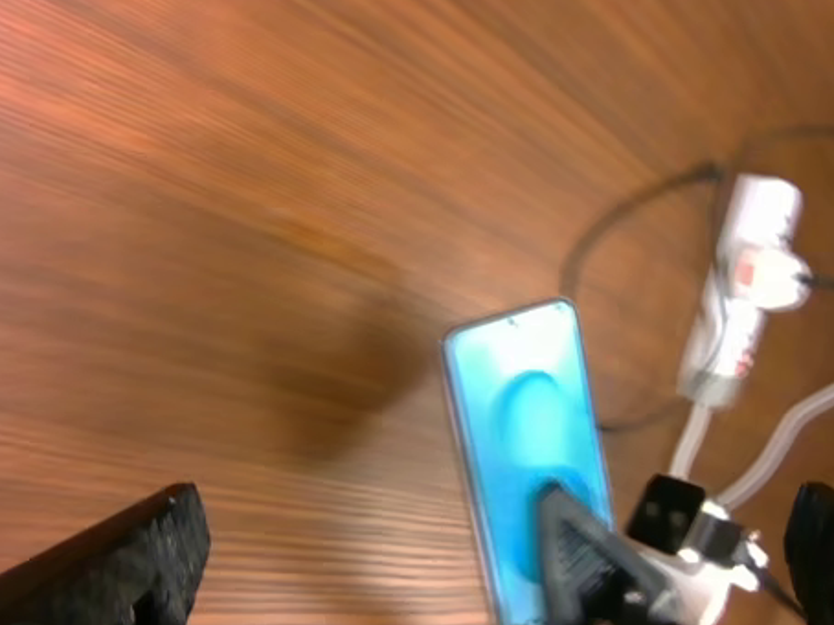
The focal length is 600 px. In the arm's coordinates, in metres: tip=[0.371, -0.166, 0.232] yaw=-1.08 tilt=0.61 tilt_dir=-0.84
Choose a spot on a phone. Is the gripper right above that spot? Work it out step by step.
Phone: at (522, 407)
Where the gripper would land: (214, 240)
Error right in the picture ≈ 0.090 m
Error up in the picture ≈ -0.057 m
Picture right, in the arm's axes = (cos(yaw), sin(yaw)) = (cos(-1.08), sin(-1.08)) = (0.471, -0.882)
Picture up, in the arm's axes = (-sin(yaw), cos(yaw)) = (0.882, 0.471)
Move = error right × picture right + error up × picture up = 0.090 × (0.471, -0.882) + (-0.057) × (0.882, 0.471) = (-0.008, -0.106) m
New position = tip + move = (0.371, -0.166) + (-0.008, -0.106) = (0.363, -0.272) m
Length of the move = √((-0.008)² + (-0.106)²) = 0.106 m
Lined up (within 0.02 m)? 0.106 ≥ 0.02, so no
